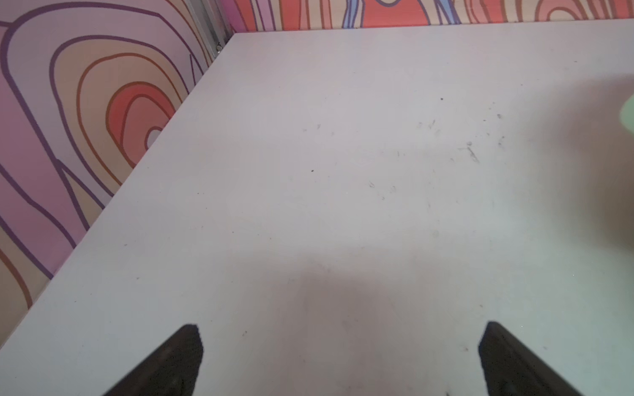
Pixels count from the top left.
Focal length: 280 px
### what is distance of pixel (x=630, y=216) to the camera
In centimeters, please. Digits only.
17.1

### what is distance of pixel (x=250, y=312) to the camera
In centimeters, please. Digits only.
18.8

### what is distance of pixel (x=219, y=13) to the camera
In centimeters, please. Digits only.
43.3

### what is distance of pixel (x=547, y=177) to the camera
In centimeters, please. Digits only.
19.9

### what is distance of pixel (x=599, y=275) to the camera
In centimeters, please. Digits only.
15.8

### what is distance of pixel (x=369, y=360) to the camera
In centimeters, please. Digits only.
16.0

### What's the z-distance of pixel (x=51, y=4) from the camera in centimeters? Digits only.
26.4

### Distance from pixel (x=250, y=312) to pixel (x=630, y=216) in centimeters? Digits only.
25.3

